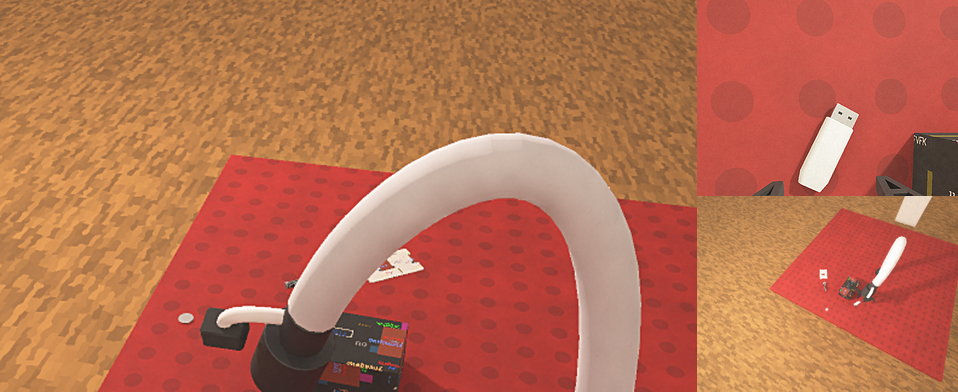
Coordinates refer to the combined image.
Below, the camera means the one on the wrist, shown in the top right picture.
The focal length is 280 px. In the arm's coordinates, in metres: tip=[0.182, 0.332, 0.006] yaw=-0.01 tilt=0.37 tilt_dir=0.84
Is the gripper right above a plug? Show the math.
Plug: at (827, 148)
Where the gripper would land: (809, 162)
Gap right in the picture ≈ 0.010 m
Gap up in the picture ≈ 0.006 m
Picture right, in the arm's axes = (cos(yaw), sin(yaw)) = (cos(-0.01), sin(-0.01)) = (1.000, -0.010)
Picture up, in the arm's axes = (-sin(yaw), cos(yaw)) = (0.010, 1.000)
Move = gap right × picture right + gap up × picture up = 0.010 × (1.000, -0.010) + 0.006 × (0.010, 1.000) = (0.010, 0.006) m
Target = tip + move = (0.182, 0.332) + (0.010, 0.006) = (0.192, 0.338) m
Length of the move = √(0.010² + 0.006²) = 0.012 m
Lined up (within 0.02 m)? 0.012 < 0.02, so yes
